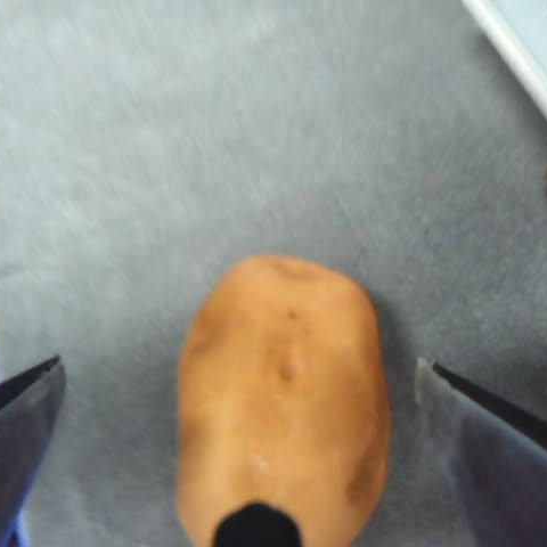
Relative to where the gripper currently aims, the potato located at x=282, y=392 lies 8 mm right and 1 mm down.
